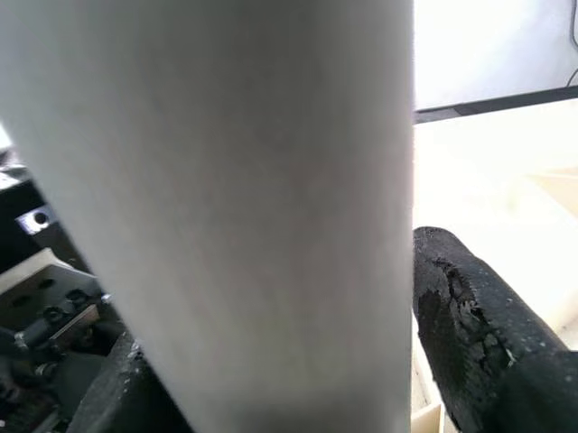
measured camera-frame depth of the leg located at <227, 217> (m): 0.046
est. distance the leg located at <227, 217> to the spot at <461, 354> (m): 0.047
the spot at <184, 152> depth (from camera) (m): 0.042
